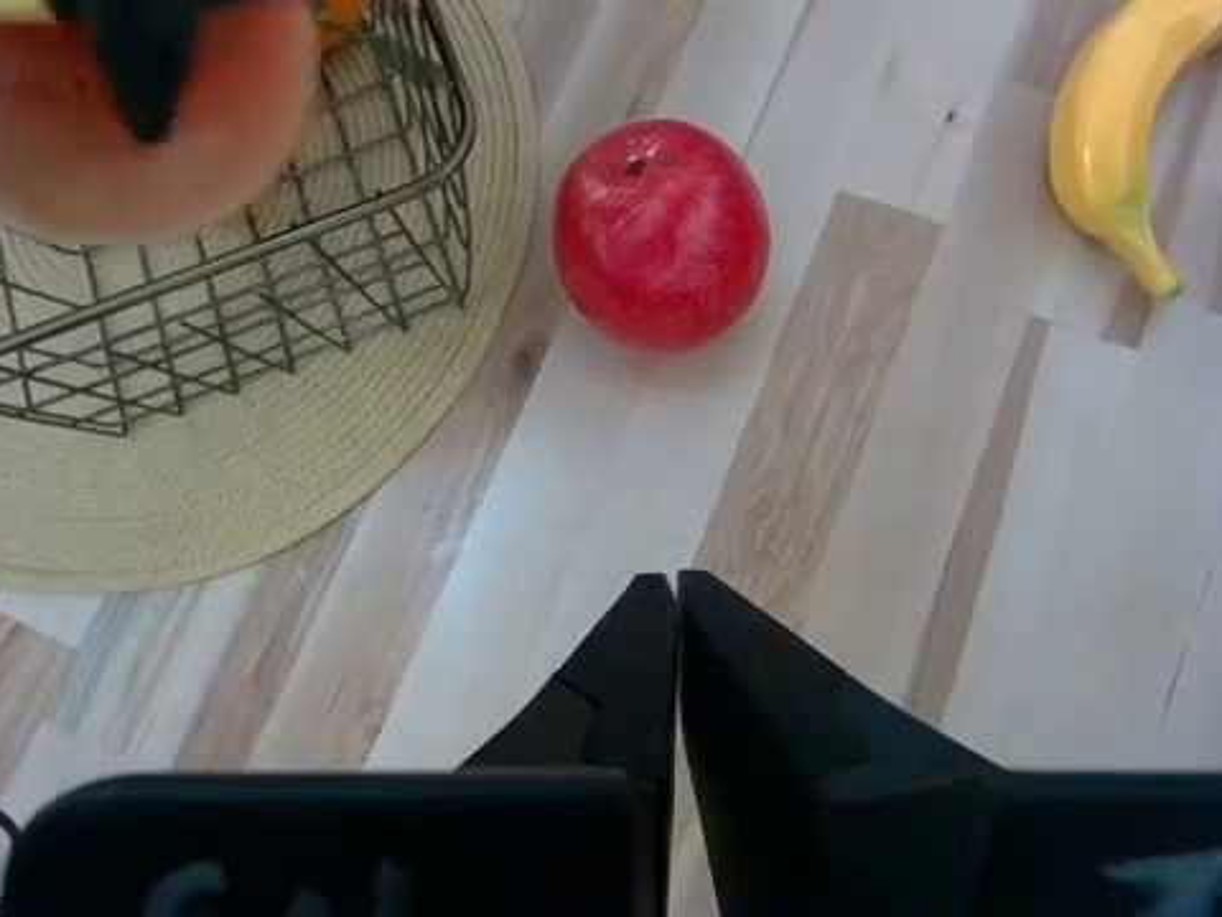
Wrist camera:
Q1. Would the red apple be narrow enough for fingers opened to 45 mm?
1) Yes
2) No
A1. 2) No

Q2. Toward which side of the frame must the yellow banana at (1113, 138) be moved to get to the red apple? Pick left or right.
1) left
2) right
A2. 1) left

